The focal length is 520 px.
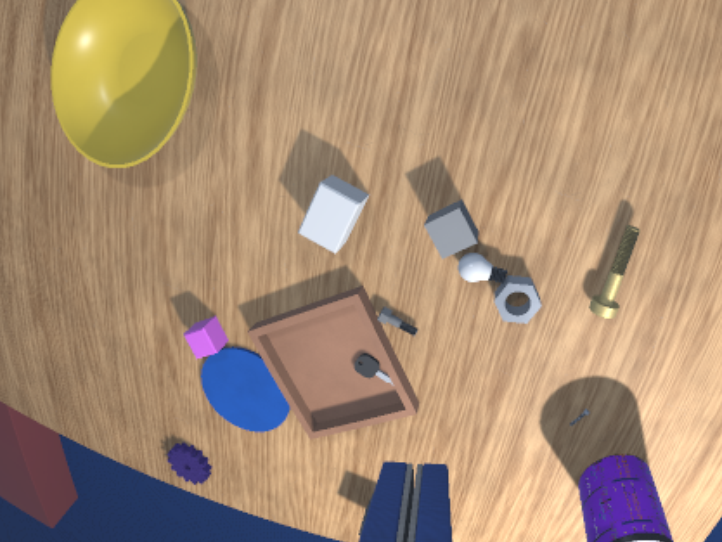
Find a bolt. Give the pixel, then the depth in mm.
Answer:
[615,276], 353 mm

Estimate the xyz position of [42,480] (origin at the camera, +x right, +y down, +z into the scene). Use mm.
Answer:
(-1370, 839, 1786)

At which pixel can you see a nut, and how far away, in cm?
[516, 310], 39.1 cm

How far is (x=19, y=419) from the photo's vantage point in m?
1.643

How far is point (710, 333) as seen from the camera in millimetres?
363

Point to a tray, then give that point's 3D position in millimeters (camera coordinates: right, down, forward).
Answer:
(326, 361), at (-32, 79, 457)

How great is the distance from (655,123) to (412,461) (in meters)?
0.372

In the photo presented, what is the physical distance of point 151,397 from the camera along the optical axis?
0.537m

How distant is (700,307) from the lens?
35.8 centimetres

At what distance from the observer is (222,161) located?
1.370 feet

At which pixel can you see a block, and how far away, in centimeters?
[452, 229], 36.0 centimeters

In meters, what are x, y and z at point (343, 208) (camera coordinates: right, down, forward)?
(-0.013, -0.044, 0.371)

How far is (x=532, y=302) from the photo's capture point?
0.376 m

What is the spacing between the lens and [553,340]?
401 mm

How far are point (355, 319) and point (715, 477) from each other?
398 millimetres

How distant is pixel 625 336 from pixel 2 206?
2.169 ft

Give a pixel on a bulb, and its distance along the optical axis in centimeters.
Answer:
[480,269], 37.4 centimeters

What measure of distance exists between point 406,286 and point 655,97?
0.795ft

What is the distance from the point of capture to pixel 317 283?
1.425 feet
